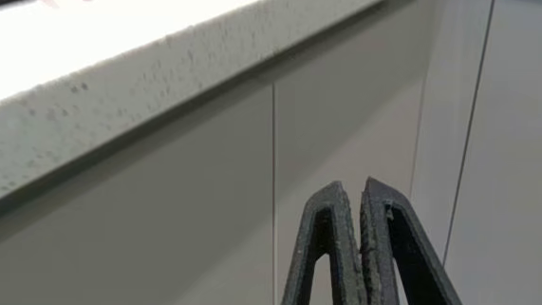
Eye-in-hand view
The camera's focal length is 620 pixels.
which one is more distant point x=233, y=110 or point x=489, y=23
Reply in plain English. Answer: Between point x=489, y=23 and point x=233, y=110, the one that lies farther from the camera is point x=489, y=23.
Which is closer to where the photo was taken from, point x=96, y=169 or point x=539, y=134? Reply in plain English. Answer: Of the two, point x=96, y=169 and point x=539, y=134, the one nearest the camera is point x=96, y=169.
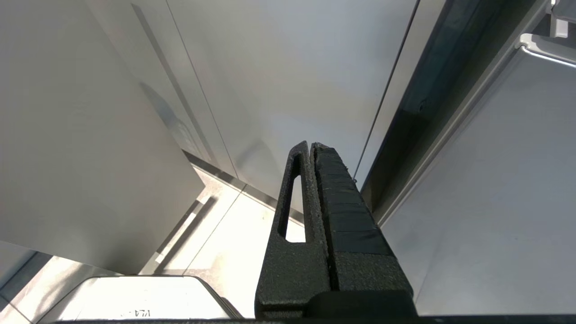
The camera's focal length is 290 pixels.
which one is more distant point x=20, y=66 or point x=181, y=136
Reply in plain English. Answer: Between point x=181, y=136 and point x=20, y=66, the one that lies farther from the camera is point x=181, y=136.
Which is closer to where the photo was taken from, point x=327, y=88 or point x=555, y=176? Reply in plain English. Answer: Of the two, point x=327, y=88 and point x=555, y=176, the one nearest the camera is point x=555, y=176.
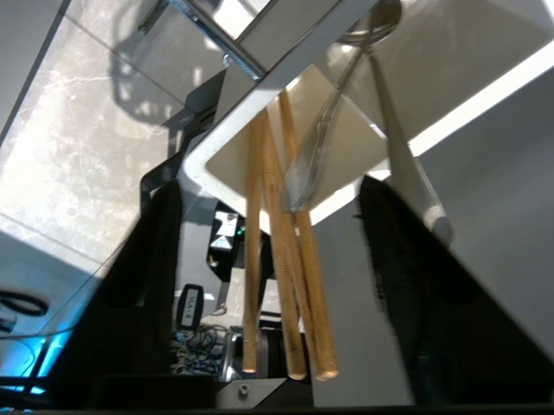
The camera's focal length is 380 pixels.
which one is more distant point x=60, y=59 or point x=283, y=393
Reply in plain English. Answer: Between point x=283, y=393 and point x=60, y=59, the one that lies farther from the camera is point x=60, y=59.
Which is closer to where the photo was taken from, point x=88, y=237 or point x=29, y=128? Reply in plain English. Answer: Of the two, point x=88, y=237 and point x=29, y=128, the one nearest the camera is point x=29, y=128.
